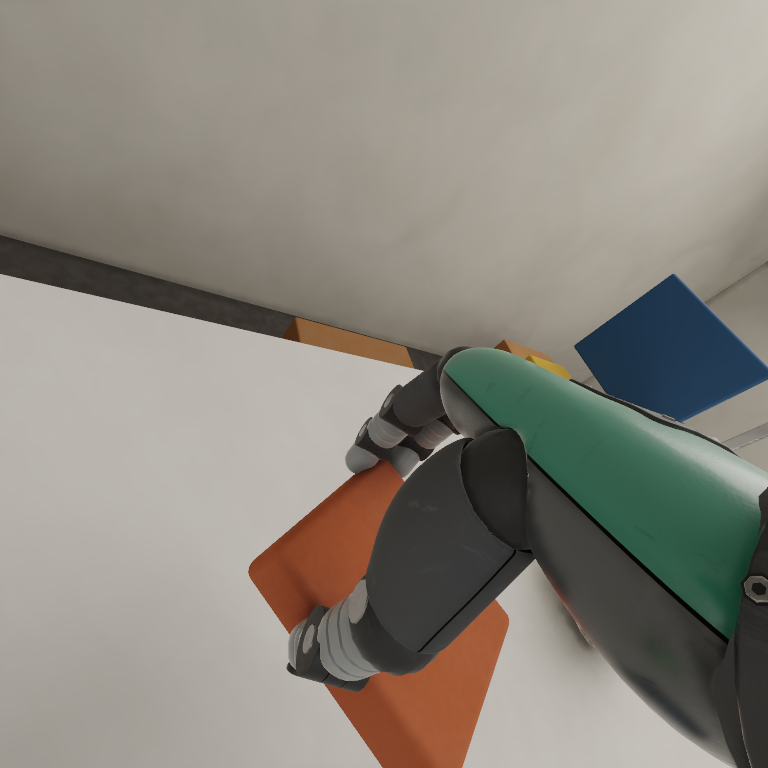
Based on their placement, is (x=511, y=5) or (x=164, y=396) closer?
(x=164, y=396)

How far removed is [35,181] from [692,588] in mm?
1578

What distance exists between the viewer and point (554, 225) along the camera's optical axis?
174.0 centimetres

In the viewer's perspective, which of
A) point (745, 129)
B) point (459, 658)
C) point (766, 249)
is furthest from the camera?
point (766, 249)

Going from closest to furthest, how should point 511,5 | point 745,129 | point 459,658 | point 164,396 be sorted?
1. point 459,658
2. point 164,396
3. point 511,5
4. point 745,129

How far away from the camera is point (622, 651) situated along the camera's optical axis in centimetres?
6.5

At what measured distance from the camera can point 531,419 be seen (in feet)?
0.308

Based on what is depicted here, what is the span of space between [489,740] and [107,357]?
1.561ft

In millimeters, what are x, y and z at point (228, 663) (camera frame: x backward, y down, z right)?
(-263, 191, -107)

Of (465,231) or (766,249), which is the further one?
(766,249)

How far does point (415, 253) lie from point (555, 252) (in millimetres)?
748

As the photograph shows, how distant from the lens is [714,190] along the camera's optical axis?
182.8cm

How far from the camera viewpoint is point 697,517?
60 millimetres

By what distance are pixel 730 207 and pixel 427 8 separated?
6.277ft

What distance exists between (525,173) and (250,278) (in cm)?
115.3

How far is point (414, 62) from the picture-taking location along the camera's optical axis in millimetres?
1093

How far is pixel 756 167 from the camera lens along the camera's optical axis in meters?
1.778

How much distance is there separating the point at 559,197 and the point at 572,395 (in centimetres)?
185.2

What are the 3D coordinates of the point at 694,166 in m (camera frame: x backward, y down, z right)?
(-1.676, -0.951, 1.358)

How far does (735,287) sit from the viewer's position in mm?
2585

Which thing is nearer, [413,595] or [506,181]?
[413,595]

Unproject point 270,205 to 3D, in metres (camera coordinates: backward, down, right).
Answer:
(-1.320, -0.615, -0.391)

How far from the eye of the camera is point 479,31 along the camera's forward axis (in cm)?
107.4
